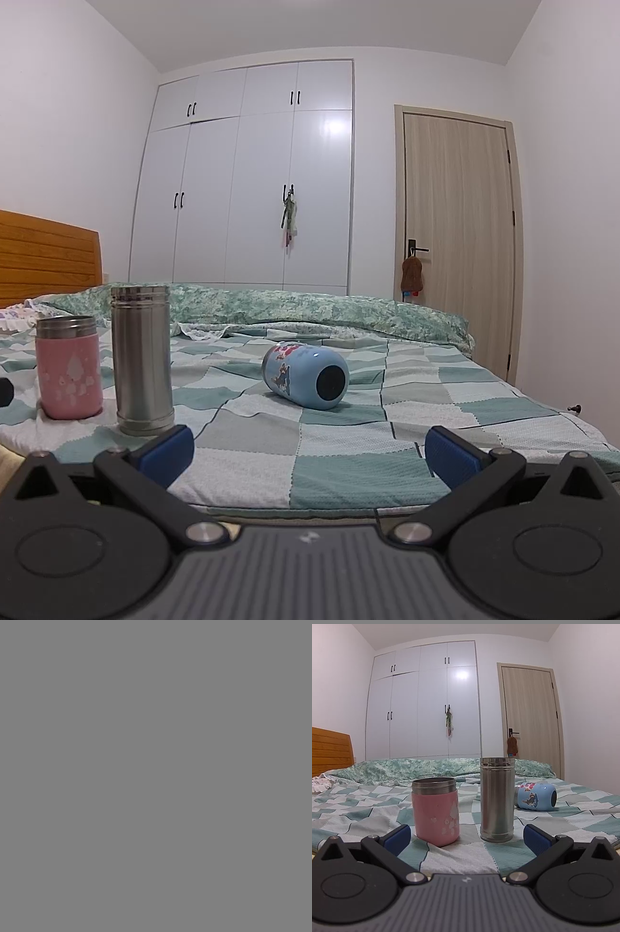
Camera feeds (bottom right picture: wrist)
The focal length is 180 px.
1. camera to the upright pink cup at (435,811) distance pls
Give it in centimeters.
Approximately 27.4 centimeters.
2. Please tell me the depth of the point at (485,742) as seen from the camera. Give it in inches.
Approximately 92.5 inches.
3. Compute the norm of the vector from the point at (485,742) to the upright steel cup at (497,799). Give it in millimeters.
Approximately 2130 millimeters.
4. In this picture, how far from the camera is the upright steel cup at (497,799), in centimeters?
Approximately 29.3 centimeters.
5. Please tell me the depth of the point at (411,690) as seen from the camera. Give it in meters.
Approximately 2.311 meters.
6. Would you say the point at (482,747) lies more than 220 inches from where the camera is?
No.
